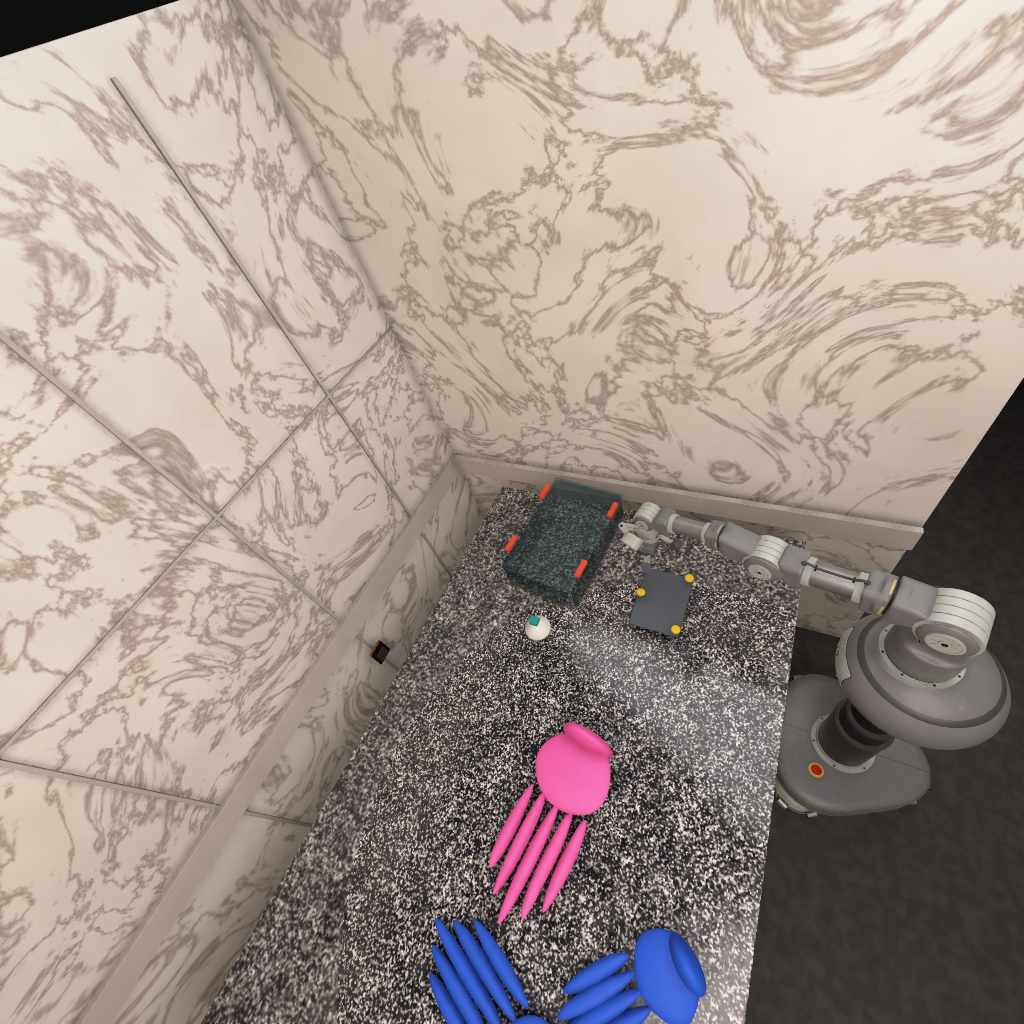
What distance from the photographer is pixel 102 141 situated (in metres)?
0.99

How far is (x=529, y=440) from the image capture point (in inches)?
78.24

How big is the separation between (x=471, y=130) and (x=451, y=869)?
189.5 cm

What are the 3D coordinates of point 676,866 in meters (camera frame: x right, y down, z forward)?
(0.405, 0.872, 1.167)

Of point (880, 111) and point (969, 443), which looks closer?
point (880, 111)

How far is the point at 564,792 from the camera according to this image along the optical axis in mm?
1288

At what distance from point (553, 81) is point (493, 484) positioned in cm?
158.5

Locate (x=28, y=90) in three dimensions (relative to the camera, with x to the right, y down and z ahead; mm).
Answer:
(-902, -786, 884)

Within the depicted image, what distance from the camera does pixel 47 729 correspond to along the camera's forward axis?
1.09 meters

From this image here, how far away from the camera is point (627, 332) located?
4.602ft

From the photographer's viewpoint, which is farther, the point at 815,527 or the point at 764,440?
the point at 815,527

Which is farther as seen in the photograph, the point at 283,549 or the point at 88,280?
the point at 283,549

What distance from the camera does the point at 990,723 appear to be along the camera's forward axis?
1.05 m

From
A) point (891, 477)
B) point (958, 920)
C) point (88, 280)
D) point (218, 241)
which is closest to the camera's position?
point (88, 280)

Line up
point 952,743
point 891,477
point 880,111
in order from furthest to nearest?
point 891,477 → point 952,743 → point 880,111

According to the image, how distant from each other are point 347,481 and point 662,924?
157.7 cm

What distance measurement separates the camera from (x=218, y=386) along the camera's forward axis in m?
1.28

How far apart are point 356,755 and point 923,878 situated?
6.517 ft

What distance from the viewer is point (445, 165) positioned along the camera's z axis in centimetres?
124.1

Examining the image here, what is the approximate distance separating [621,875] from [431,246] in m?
1.81

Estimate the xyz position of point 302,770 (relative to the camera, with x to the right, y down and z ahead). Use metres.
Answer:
(-0.802, 0.990, 1.816)

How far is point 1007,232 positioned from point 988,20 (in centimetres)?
35.3

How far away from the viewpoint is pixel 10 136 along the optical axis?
875 millimetres
